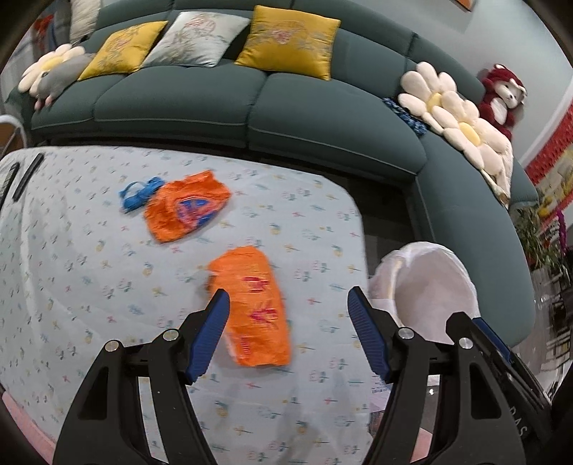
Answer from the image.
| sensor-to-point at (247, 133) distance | 71 centimetres |
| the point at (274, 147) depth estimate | 74 centimetres |
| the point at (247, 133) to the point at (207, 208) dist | 50 centimetres |
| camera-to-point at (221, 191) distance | 32 centimetres |
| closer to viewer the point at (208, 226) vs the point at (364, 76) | the point at (208, 226) |
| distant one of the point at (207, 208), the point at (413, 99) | the point at (413, 99) |
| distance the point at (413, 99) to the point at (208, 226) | 122 centimetres |
